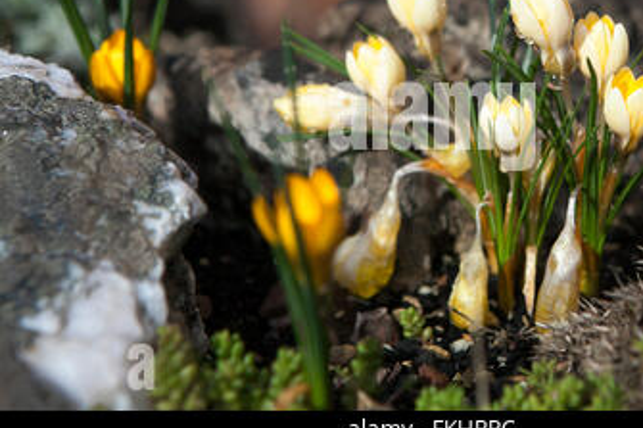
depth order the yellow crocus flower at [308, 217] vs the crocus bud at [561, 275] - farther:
the crocus bud
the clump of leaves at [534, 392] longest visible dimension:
7.8 cm
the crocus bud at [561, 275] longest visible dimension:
5.6 cm
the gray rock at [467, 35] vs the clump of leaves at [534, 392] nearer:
the clump of leaves
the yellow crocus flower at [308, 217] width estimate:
3.1 cm
